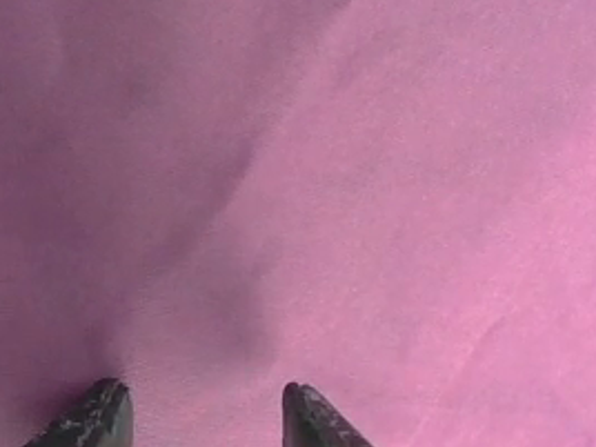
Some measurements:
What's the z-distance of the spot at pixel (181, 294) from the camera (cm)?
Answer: 14.8 centimetres
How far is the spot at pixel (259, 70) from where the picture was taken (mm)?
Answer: 133 millimetres
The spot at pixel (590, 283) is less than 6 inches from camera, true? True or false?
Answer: False
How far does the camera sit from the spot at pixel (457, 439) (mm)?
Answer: 205 millimetres
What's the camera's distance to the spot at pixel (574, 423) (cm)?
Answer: 22.2 centimetres
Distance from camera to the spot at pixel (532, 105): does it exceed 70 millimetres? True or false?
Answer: True
